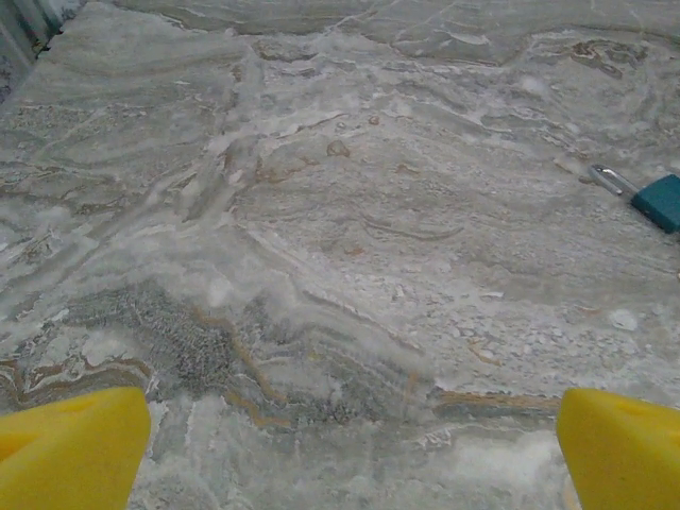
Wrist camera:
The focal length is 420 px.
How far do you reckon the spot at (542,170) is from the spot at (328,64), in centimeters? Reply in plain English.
Roughly 16.9 cm.
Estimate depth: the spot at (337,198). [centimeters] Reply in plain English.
I'd estimate 22.4 cm.
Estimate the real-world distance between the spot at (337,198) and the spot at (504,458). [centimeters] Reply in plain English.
Roughly 14.2 cm.
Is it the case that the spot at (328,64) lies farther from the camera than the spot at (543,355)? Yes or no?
yes
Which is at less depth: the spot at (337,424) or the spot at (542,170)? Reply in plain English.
It looks like the spot at (337,424) is nearer.
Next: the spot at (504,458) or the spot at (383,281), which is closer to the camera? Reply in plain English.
The spot at (504,458) sits closer.
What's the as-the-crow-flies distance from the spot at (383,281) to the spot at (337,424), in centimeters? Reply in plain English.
Estimated: 6.6 cm.
